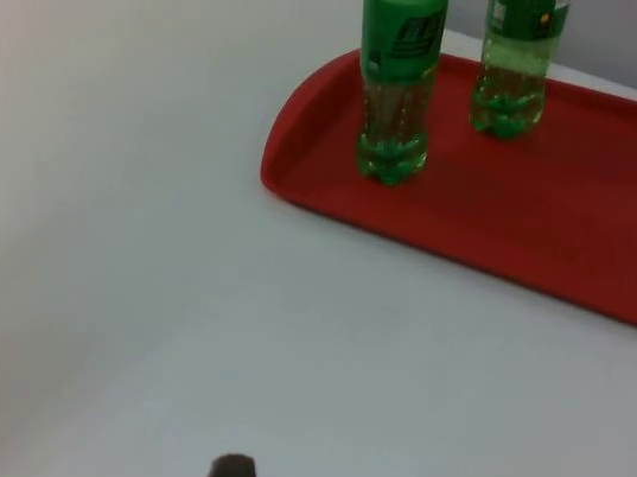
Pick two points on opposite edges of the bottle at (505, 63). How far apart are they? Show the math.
True span ≈ 5.3 cm
Edges: (481, 59), (547, 71)
Span in pixels = √((547 − 481)² + (71 − 59)²) = 67 px
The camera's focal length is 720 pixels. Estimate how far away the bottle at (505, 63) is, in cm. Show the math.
Depth = focal length × true span ÷ span in pixels = 720 × 5.3 ÷ 67 = 57.0 cm
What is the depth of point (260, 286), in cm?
53.9
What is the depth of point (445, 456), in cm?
43.8
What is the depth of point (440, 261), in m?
0.546
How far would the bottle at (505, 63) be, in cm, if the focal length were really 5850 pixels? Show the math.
Depth = focal length × true span ÷ span in pixels = 5850 × 5.3 ÷ 67 = 462.8 cm
